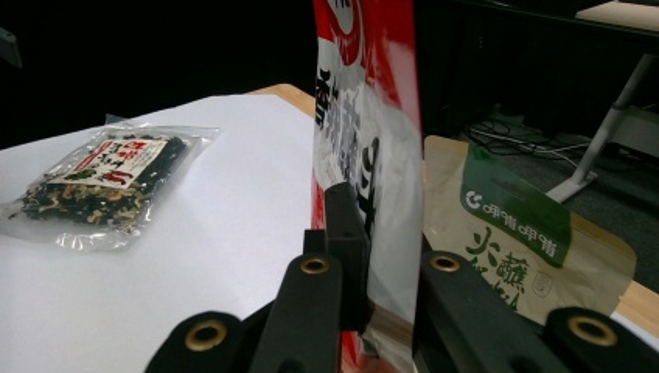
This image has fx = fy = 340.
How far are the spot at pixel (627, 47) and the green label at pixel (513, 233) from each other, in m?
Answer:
Around 0.952 meters.
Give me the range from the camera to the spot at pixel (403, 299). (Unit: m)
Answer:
Approximately 0.066 meters.
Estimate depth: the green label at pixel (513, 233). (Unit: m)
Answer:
The green label at pixel (513, 233) sits about 0.201 meters away.
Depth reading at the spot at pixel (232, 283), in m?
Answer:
Roughly 0.332 meters.
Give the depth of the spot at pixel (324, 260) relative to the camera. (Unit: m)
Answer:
Around 0.073 meters.
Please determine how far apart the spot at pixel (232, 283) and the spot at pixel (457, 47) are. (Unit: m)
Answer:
The distance is about 1.402 meters.
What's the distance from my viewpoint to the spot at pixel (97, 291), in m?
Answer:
The depth is 0.325 meters.
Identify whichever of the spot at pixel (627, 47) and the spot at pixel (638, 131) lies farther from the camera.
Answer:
I'd go with the spot at pixel (638, 131).
